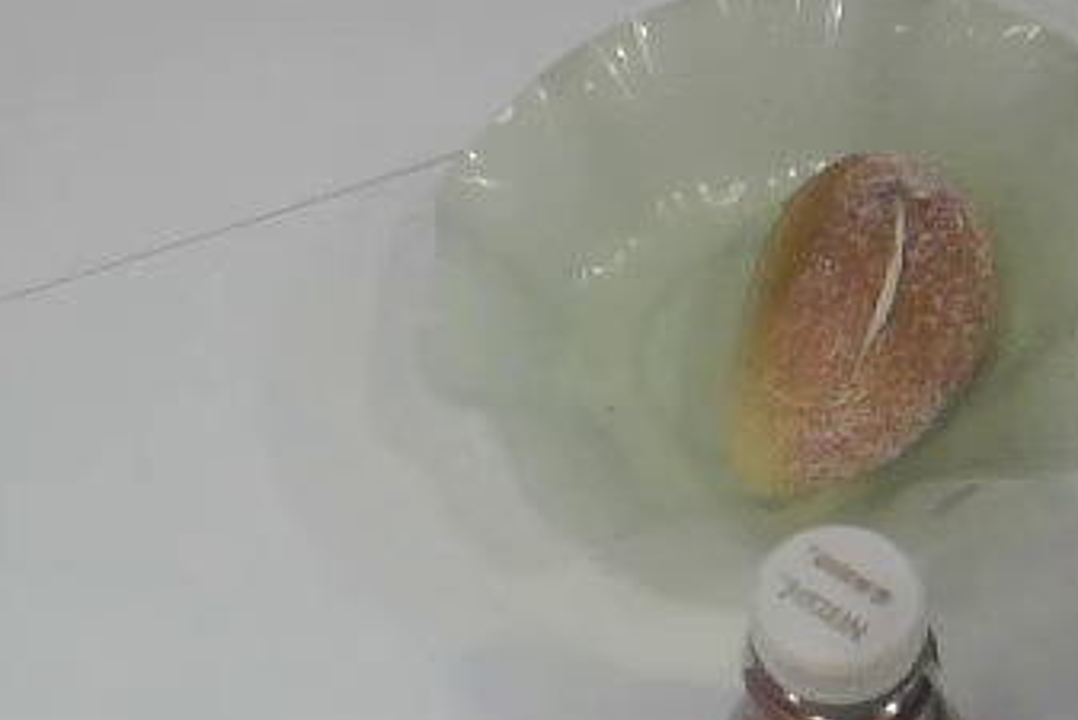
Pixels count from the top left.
<question>To slide the white cap near 842,628 to the nearest side edge of the photo, which way should it move, left or right?</question>
<answer>Right.</answer>
<question>Tapping the white cap near 842,628 on its left edge sends it which way, toward the centre or away from the centre of the image?</question>
<answer>Away from the centre.</answer>
